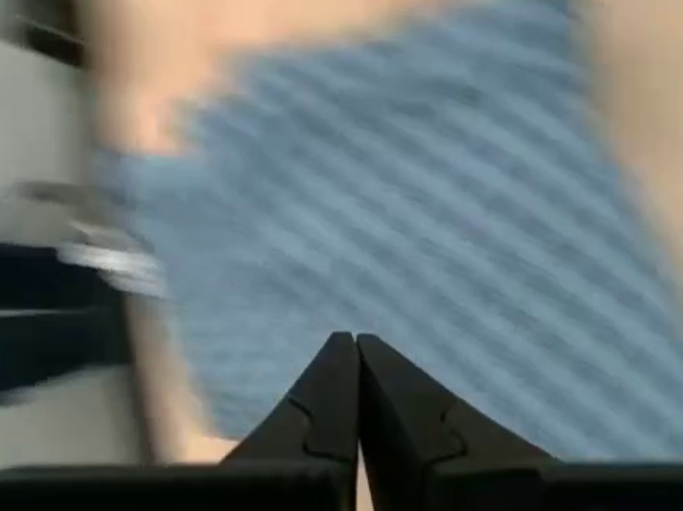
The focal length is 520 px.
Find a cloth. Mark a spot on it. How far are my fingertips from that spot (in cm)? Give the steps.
Where the fingertips would meet: at (361, 356), depth ≈ 10.9 cm
Cloth: at (393, 201), depth ≈ 27.2 cm
Forward = object depth − fingertip depth = 27.2 − 10.9 = 16.3 cm
Right of the fingertips ≈ 3.3 cm
Down from the fingertips ≈ -5.4 cm
Total distance = √(forward² + right² + down²) = √(16.3² + 3.3² + (-5.4)²) = 17.5 cm
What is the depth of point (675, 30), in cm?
22.6
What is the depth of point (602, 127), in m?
0.236
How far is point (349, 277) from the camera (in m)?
0.280
